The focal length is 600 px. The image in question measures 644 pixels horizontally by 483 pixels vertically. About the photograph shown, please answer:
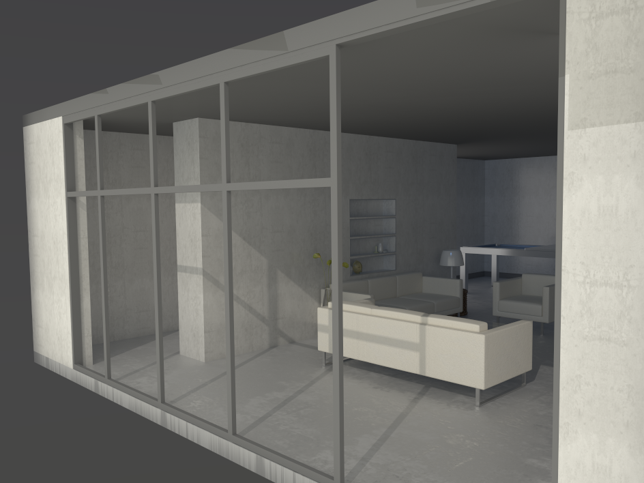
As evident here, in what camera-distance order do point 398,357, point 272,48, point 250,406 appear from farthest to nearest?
point 398,357 → point 250,406 → point 272,48

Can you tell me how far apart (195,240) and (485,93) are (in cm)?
318

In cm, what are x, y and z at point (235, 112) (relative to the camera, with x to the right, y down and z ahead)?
(-83, -123, 580)

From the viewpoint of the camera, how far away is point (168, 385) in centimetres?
547

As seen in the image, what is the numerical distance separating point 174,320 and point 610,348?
20.8ft

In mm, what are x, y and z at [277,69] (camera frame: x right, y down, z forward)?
(-267, -1026, 3631)

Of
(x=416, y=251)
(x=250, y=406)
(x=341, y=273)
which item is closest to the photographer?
(x=341, y=273)

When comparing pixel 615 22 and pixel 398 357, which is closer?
pixel 615 22

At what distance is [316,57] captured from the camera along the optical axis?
3348mm

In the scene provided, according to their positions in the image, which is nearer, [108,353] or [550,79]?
[550,79]

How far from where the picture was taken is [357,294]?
272 inches

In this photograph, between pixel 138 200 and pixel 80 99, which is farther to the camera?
pixel 138 200

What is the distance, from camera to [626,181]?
2220 millimetres

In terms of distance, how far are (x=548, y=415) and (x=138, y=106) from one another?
4238 mm

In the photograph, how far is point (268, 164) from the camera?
6.74 meters

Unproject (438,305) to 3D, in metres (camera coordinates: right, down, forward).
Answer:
(1.49, 0.81, 7.69)

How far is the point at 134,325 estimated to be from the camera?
745 centimetres

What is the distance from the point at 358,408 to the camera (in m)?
4.78

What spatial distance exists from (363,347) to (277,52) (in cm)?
301

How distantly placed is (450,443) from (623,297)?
2.17m

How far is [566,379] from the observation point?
2.42m

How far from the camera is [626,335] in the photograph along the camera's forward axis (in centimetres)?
225

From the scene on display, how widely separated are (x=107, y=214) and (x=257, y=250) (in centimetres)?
194
